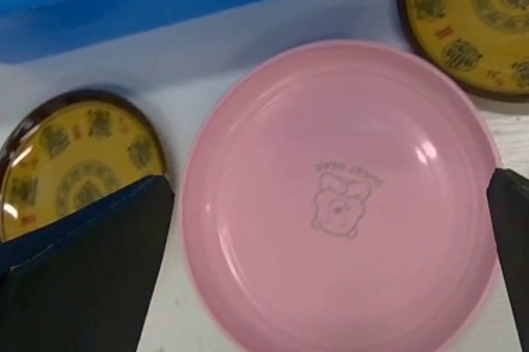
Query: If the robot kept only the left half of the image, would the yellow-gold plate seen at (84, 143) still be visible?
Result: Yes.
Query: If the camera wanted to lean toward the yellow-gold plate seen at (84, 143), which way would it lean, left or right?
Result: Left.
